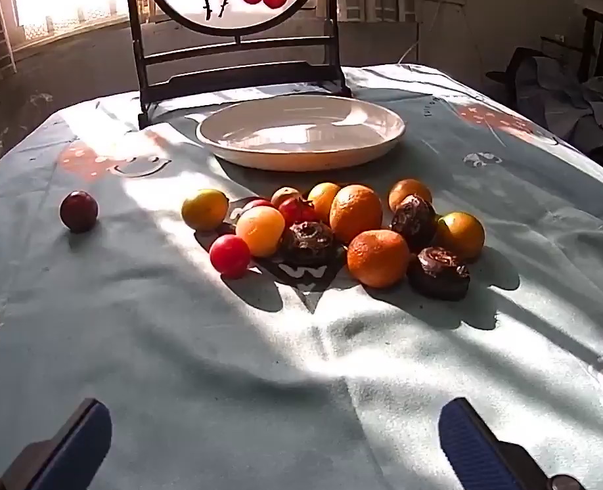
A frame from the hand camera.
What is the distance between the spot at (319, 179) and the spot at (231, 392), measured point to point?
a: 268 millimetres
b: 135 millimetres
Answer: a
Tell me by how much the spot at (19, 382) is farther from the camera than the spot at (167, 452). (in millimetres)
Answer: 30 millimetres.
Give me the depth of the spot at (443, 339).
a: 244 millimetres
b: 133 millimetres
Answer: a
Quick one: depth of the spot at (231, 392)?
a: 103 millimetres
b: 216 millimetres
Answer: b
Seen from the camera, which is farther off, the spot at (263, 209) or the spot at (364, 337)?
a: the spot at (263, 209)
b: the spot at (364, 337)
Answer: a
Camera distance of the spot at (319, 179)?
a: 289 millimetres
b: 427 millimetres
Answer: b
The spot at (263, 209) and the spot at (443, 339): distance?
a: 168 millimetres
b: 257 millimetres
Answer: a
